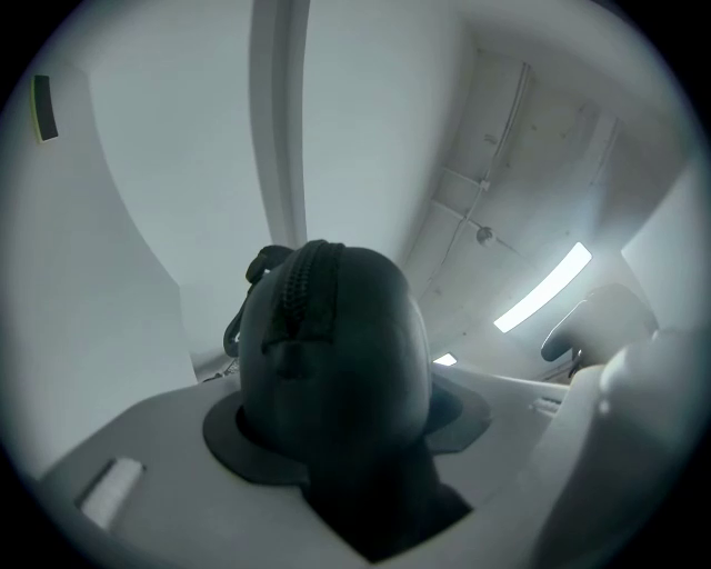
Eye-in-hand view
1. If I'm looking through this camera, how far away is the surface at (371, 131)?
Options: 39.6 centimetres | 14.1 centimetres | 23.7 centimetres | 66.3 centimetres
66.3 centimetres
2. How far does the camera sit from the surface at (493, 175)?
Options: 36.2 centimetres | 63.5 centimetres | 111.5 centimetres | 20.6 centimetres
111.5 centimetres
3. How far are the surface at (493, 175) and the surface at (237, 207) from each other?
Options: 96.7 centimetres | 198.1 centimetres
198.1 centimetres
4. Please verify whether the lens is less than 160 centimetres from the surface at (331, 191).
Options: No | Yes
Yes
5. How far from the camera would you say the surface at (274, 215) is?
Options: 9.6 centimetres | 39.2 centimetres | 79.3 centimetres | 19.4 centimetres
79.3 centimetres
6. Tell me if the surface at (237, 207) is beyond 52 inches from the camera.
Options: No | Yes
No
